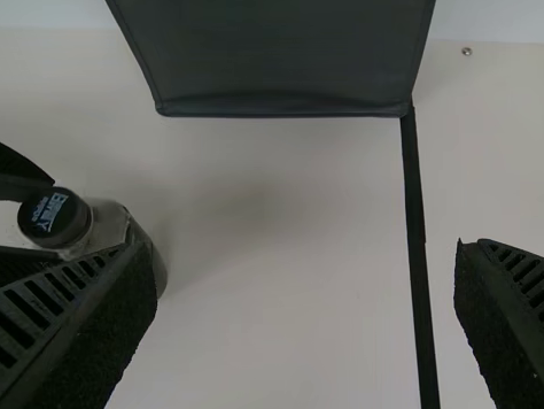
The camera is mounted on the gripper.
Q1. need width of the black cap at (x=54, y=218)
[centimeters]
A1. 3.9

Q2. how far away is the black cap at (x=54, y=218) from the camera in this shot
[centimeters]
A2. 29.1

